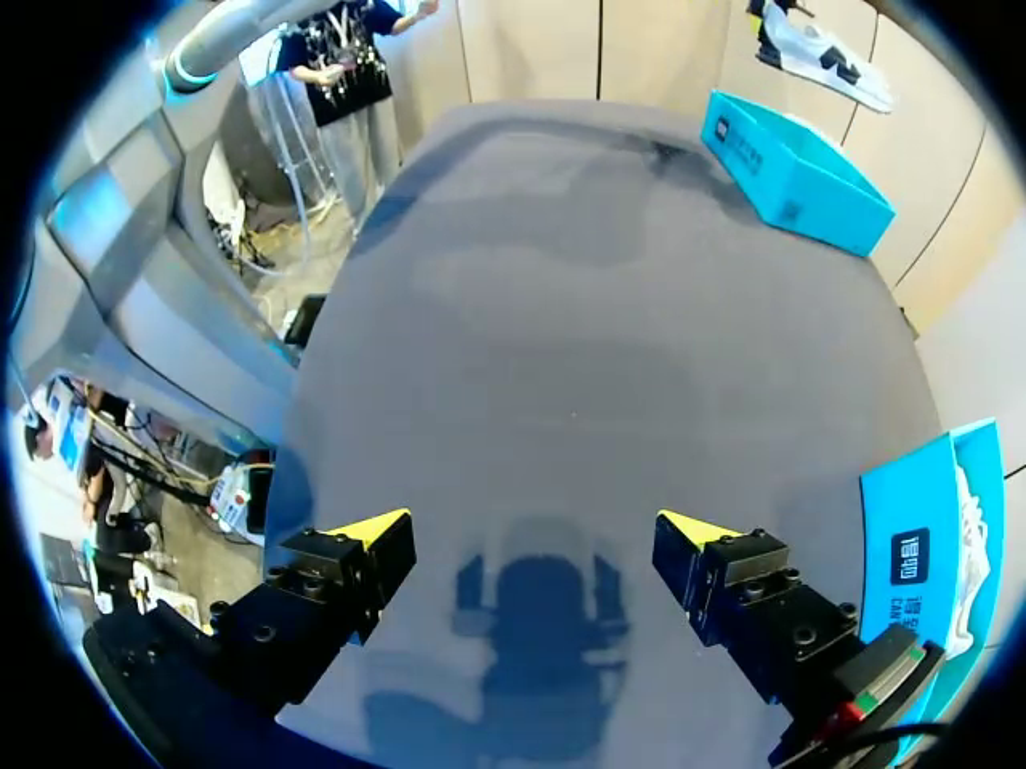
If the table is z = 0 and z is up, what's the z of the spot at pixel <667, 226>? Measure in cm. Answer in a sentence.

It's 0.0 centimeters up.

